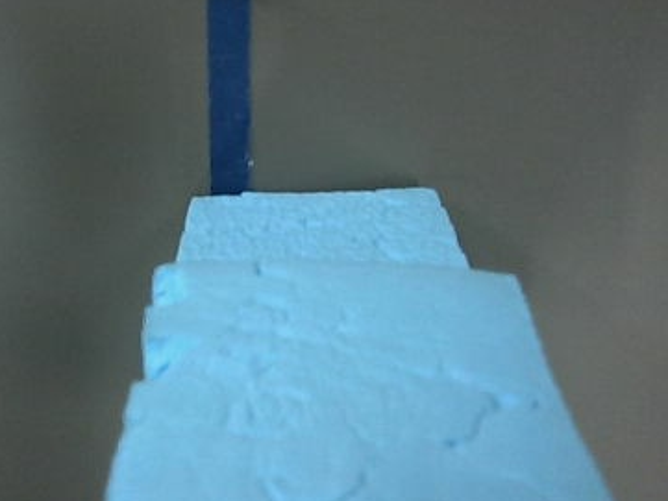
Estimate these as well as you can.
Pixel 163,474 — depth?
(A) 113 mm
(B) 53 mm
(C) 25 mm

A

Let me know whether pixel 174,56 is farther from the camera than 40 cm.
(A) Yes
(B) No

B

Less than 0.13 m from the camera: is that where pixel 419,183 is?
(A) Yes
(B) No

B

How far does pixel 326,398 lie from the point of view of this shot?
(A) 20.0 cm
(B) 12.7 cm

B

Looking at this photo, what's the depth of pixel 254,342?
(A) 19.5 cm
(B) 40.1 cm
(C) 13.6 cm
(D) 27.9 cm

C

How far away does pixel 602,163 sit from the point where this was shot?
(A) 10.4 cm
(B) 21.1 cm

B

